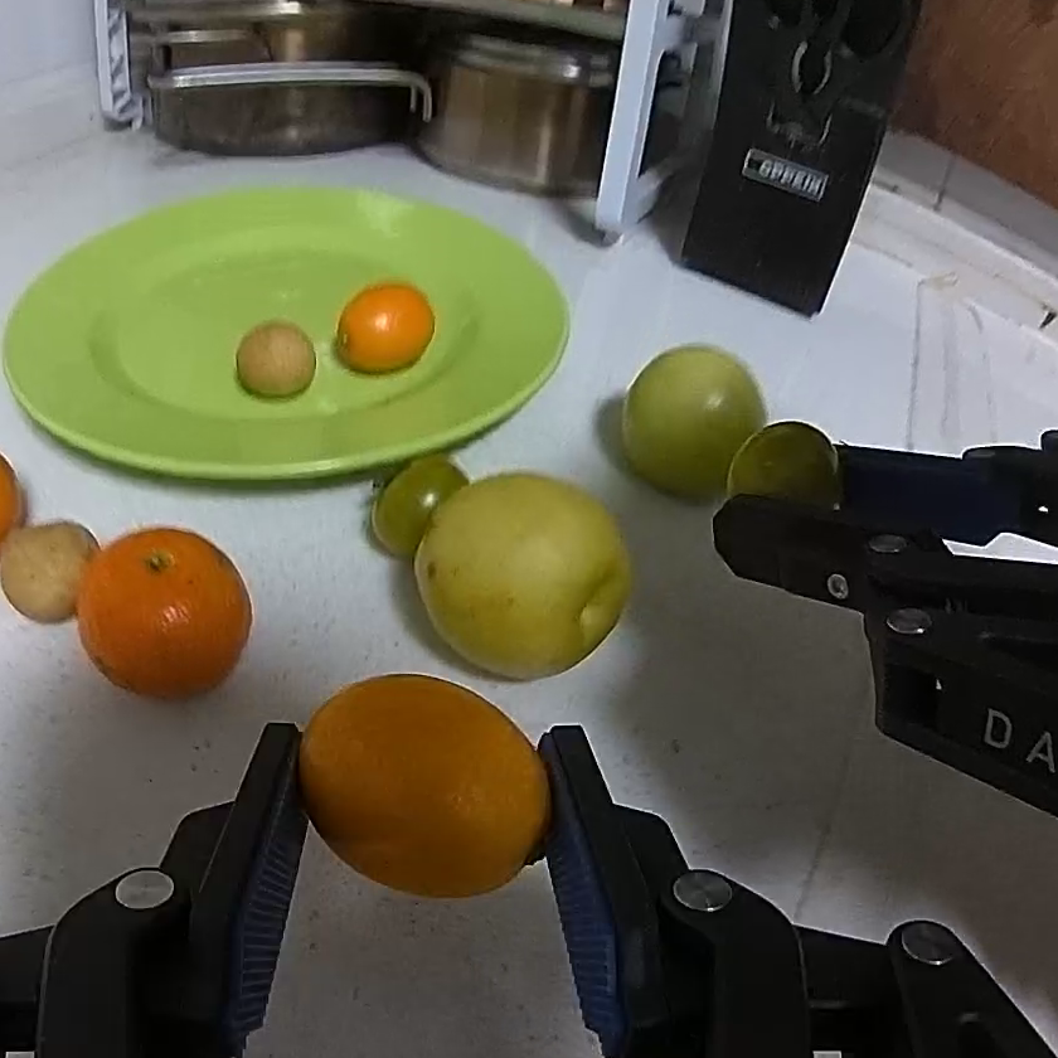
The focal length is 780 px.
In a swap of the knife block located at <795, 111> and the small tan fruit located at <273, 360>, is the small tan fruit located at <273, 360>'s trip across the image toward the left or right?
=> Right.
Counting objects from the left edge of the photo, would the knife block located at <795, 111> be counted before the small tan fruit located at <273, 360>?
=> No.
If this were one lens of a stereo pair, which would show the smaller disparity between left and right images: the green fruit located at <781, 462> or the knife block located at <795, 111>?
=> The knife block.
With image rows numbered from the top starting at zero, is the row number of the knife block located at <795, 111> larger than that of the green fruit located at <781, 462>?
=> No.
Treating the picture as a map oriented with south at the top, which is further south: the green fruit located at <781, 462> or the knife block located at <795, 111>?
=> The knife block.
